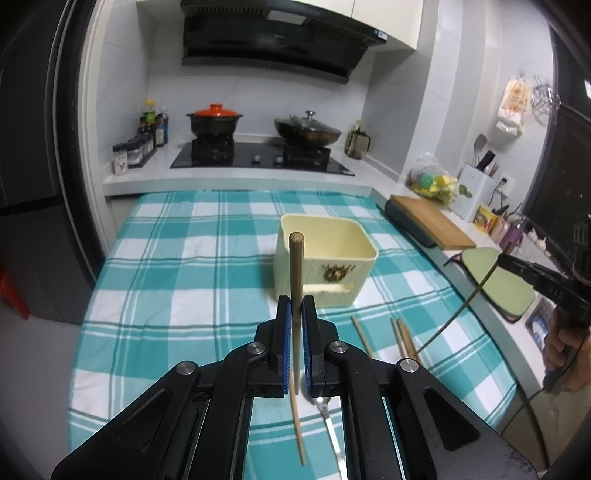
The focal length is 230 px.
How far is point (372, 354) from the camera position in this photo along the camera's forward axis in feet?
1.123

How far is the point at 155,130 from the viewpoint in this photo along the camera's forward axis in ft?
2.831

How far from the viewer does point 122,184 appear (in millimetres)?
588

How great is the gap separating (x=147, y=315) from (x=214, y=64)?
1.179 m

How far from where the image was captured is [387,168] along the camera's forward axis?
1061mm

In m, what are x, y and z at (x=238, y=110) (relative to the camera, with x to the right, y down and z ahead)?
(-0.298, -0.720, 1.054)

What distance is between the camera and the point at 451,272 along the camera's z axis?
522mm

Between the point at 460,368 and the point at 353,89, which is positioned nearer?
the point at 460,368

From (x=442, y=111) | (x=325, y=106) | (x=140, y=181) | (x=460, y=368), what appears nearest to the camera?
(x=460, y=368)

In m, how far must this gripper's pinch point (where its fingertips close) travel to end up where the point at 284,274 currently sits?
0.235

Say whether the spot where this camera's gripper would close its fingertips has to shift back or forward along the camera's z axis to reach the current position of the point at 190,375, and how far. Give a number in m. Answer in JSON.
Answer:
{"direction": "back", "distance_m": 0.077}

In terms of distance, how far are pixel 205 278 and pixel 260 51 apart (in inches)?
41.24

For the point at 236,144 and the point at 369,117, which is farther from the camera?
the point at 369,117

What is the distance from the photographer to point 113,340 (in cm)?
26.2

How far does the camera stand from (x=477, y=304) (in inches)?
16.92

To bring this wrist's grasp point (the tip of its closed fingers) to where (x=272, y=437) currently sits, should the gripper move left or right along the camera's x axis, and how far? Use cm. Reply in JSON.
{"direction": "left", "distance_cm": 2.6}

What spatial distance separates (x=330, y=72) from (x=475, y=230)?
1065 millimetres

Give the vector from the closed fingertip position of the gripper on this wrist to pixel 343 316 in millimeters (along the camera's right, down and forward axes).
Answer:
(95, 101, 276)

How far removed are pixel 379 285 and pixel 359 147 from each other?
1.007 m

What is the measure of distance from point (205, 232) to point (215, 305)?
0.749ft

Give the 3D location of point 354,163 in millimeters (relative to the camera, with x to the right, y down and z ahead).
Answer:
(330, -439, 1150)

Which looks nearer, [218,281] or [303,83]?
[218,281]

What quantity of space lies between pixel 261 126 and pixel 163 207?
0.808 m

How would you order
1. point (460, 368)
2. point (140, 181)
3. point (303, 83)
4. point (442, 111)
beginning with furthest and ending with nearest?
point (303, 83) > point (442, 111) > point (140, 181) > point (460, 368)

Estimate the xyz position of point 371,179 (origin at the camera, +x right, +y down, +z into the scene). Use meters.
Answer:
(0.353, -0.297, 0.968)

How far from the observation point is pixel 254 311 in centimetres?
38.5

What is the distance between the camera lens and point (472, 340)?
14.74 inches
